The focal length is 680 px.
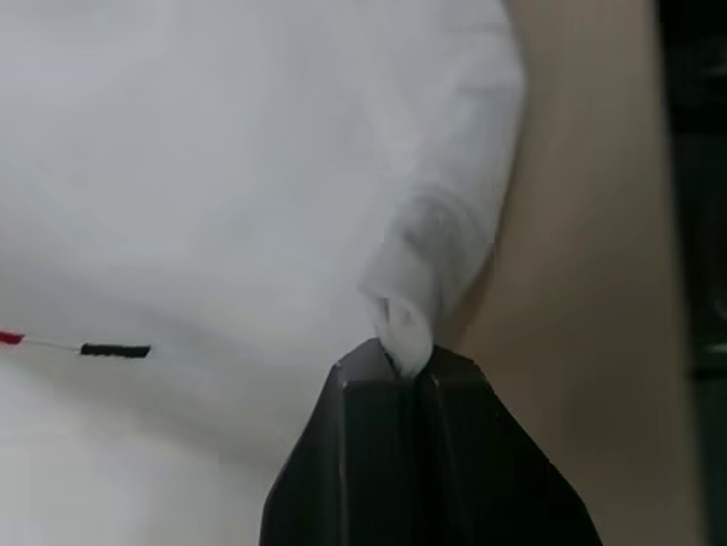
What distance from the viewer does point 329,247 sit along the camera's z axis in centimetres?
12.6

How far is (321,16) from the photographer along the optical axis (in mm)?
135

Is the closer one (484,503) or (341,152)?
(484,503)

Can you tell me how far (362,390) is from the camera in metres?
0.073

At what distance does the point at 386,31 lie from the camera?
128mm

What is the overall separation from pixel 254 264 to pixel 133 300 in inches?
1.09

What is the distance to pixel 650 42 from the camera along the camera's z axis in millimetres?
132

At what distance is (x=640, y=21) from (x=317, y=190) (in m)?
0.068

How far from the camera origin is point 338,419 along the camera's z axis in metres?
0.071

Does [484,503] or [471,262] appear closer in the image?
[484,503]

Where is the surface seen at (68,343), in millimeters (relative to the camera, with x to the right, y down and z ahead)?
(-62, 15, 139)

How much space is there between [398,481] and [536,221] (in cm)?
7.4

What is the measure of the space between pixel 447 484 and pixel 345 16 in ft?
0.321

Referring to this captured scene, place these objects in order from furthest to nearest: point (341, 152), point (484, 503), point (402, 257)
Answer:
1. point (341, 152)
2. point (402, 257)
3. point (484, 503)

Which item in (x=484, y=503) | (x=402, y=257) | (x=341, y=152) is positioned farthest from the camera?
(x=341, y=152)

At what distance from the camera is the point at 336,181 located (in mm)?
129

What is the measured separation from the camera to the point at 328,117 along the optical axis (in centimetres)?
13.2

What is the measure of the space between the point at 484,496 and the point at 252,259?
79 millimetres

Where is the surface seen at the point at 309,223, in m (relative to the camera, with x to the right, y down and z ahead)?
(-0.010, -0.009, 0.129)

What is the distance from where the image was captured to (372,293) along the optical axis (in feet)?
0.292

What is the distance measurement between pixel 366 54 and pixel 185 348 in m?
0.066

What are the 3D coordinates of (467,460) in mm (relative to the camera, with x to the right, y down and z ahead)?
(10, 19, 66)
